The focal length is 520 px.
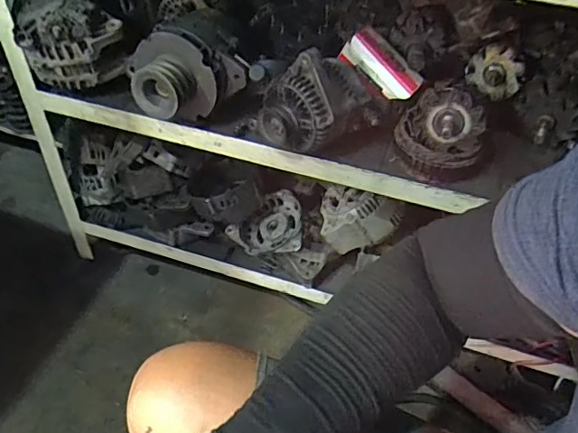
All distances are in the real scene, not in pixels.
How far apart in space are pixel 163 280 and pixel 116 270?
11.2cm

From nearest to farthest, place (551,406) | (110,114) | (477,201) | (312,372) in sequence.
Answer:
(312,372), (477,201), (110,114), (551,406)

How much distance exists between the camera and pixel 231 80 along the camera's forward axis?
82.5 centimetres

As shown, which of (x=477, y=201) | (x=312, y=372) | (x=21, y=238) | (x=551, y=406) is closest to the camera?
(x=312, y=372)

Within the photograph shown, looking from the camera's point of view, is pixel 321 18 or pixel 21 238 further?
pixel 21 238

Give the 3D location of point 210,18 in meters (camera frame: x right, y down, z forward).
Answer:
(-0.128, -0.326, 0.860)

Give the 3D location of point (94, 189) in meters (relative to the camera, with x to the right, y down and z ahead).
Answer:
(-0.409, -0.056, 1.099)

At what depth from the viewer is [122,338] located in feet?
3.625

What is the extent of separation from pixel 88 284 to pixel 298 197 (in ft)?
1.730

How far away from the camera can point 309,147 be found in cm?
79.8

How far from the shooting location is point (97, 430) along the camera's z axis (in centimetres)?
96.3

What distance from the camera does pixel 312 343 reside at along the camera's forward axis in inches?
14.96

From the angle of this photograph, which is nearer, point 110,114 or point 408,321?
point 408,321

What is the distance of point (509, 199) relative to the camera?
34.4 cm

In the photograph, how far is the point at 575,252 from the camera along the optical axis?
0.933 feet

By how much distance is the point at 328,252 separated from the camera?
1014mm

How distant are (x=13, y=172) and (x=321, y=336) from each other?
1.350 m

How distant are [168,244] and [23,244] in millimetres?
455

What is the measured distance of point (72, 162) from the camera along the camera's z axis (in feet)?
3.613

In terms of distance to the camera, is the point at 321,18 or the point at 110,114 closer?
the point at 110,114

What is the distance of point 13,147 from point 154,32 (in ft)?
3.161

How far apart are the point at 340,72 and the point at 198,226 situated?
46.1 cm

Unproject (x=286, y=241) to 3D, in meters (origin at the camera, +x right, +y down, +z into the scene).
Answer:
(-0.004, 0.046, 0.963)
